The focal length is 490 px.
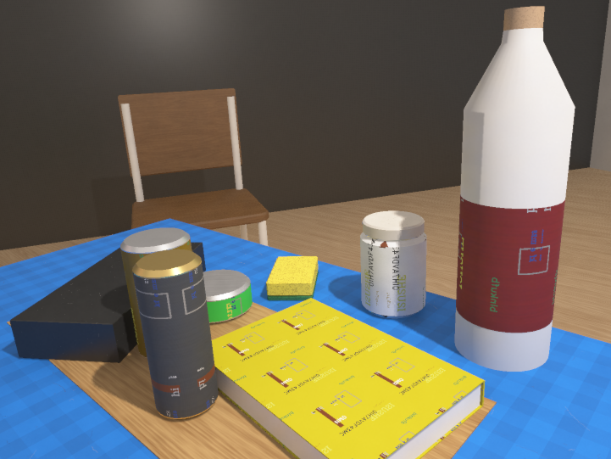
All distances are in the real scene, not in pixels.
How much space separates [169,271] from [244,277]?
0.760 ft

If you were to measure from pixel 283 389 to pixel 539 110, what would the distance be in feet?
0.980

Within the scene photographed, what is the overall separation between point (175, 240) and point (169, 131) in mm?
1470

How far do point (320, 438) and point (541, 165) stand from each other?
0.269 m

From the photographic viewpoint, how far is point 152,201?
6.115 feet

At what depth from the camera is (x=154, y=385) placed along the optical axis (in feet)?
1.338

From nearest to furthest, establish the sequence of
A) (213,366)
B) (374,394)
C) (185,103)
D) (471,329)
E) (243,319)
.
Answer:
(374,394) → (213,366) → (471,329) → (243,319) → (185,103)

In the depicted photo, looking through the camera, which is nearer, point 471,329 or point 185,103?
point 471,329

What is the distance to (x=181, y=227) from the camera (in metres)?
0.930

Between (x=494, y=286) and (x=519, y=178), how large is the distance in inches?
3.86

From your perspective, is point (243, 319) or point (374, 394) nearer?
point (374, 394)

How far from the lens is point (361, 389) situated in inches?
15.58

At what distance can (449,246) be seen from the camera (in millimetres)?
2521

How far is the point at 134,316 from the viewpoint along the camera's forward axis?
1.610ft

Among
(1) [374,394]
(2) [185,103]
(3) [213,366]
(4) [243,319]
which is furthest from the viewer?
(2) [185,103]

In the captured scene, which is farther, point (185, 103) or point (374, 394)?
point (185, 103)

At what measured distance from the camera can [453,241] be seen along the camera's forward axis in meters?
2.588

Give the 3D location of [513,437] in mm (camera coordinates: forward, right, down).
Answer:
(373, 157, 157)

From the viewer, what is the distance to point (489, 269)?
1.408 feet

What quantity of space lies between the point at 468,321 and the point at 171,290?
27.1 cm

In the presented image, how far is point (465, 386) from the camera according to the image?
0.392 m

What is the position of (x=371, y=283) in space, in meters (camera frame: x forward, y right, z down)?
(0.550, 0.074, 0.061)

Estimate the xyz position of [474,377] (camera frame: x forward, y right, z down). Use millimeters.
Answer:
(402, 138, 121)
